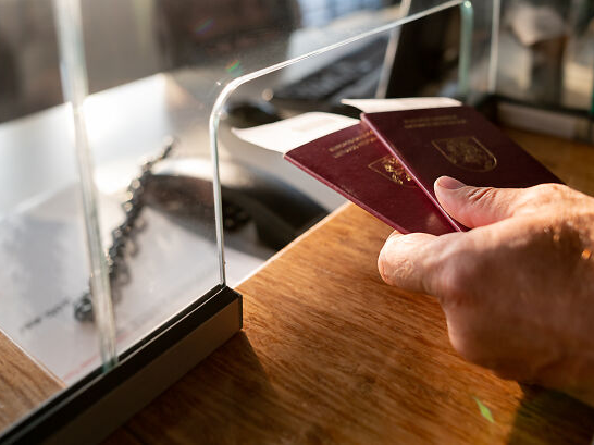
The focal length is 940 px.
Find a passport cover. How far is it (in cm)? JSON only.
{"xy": [455, 149], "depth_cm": 57.2}
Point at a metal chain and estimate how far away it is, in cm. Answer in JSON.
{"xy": [123, 236], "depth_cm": 69.2}
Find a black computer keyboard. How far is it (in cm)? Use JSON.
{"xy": [338, 77], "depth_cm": 95.5}
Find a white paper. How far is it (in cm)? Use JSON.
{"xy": [57, 276], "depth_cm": 66.6}
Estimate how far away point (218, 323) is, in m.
0.504
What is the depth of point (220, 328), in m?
0.507
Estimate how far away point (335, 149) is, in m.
0.543
